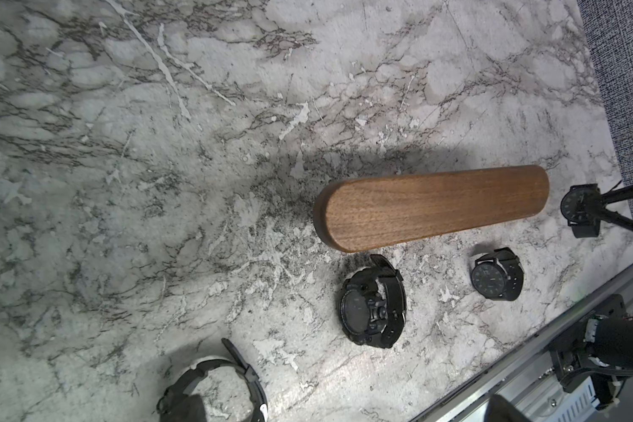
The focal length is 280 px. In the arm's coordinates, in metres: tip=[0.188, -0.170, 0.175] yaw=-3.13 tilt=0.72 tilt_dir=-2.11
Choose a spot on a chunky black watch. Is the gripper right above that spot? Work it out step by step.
Chunky black watch: at (496, 275)
Going straight down, the gripper lands at: (260, 336)
Gap right in the image ~ 0.254 m
Gap up in the image ~ 0.049 m
Image right, in the arm's axes = (cos(yaw), sin(yaw)) = (cos(-3.13), sin(-3.13)) = (-1.000, -0.012)
Image up, in the arm's axes = (-sin(yaw), cos(yaw)) = (0.012, -1.000)
Move = gap right * image right + gap up * image up = 0.254 * (-1.000, -0.012) + 0.049 * (0.012, -1.000) = (-0.253, -0.052) m
New position = tip + move = (0.188, -0.170) + (-0.253, -0.052) = (-0.065, -0.222) m
Distance to move = sqrt((-0.253)**2 + (-0.052)**2) = 0.258 m
Lined up (within 0.02 m)? 0.258 >= 0.02, so no
